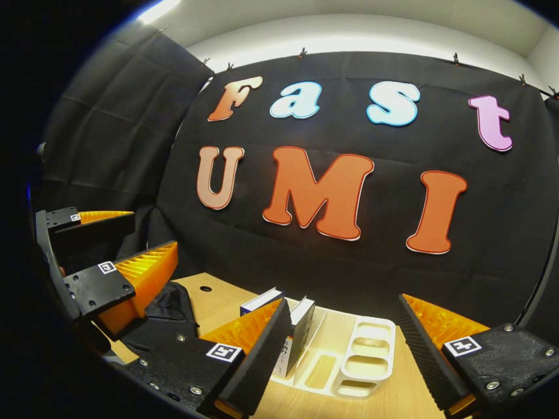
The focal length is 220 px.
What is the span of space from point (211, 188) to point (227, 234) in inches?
9.26

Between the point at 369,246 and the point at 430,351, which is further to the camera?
the point at 369,246

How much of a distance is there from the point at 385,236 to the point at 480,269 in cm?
37.7

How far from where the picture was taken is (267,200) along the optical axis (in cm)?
76.2

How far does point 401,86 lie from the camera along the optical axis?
1.818 feet

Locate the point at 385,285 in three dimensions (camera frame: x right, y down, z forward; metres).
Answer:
(0.339, 0.297, 0.596)

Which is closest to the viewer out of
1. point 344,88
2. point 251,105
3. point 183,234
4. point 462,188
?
point 462,188

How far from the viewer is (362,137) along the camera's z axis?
606 mm

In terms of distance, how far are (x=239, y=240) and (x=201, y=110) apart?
0.83m

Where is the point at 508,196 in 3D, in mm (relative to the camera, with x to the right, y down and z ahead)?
(716, -47, 366)

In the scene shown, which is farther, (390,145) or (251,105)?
(251,105)

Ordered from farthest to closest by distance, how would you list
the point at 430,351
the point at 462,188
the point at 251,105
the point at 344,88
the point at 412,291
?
the point at 251,105, the point at 344,88, the point at 412,291, the point at 462,188, the point at 430,351

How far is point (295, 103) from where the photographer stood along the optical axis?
0.74 meters

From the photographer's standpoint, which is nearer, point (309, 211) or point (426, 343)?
point (426, 343)

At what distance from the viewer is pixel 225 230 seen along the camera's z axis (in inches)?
34.72

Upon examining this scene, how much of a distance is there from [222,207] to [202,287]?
40.8 cm

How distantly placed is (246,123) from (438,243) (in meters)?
0.90

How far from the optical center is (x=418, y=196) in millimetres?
522

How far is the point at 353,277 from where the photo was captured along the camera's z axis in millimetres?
647

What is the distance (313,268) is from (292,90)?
806 mm

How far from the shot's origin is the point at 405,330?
0.319ft

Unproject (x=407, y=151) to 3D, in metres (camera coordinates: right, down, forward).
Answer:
(0.383, -0.208, 0.535)

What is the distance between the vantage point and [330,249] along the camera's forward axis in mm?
669
